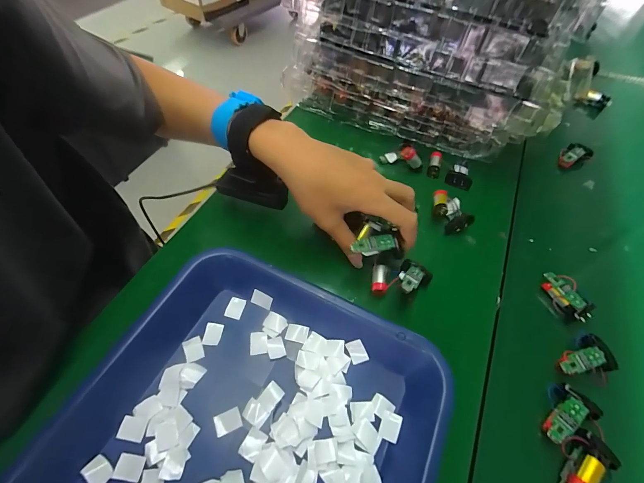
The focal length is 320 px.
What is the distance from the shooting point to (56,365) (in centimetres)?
25.9

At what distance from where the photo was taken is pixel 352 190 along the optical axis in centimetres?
28.4

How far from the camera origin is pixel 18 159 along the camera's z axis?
0.194 metres

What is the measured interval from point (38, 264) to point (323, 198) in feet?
0.708

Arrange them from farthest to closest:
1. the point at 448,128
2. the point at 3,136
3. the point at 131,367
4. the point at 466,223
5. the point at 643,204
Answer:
1. the point at 643,204
2. the point at 448,128
3. the point at 466,223
4. the point at 131,367
5. the point at 3,136

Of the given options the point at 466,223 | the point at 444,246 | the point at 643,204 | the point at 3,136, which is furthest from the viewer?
the point at 643,204

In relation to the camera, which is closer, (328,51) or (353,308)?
(353,308)

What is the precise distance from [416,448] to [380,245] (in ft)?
0.585

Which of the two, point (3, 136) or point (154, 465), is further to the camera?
point (154, 465)

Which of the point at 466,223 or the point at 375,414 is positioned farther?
the point at 466,223

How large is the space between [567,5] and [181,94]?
1.276ft

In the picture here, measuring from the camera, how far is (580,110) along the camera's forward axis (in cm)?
58.6

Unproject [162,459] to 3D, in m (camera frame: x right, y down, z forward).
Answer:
(-0.116, 0.159, 0.233)

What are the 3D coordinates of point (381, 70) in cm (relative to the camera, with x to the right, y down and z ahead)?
(7.6, -21.7, 40.7)

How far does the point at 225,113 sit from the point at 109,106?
9.0 cm

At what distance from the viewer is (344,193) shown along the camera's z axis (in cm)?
28.3

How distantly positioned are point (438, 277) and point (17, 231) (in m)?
0.539

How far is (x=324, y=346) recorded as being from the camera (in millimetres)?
291

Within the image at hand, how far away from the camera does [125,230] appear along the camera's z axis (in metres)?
0.328

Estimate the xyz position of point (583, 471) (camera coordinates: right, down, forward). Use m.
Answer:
(0.198, 0.175, 0.242)

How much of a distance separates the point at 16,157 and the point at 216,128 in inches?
5.95

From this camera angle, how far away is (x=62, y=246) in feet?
0.793

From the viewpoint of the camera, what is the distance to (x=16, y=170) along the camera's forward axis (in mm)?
195
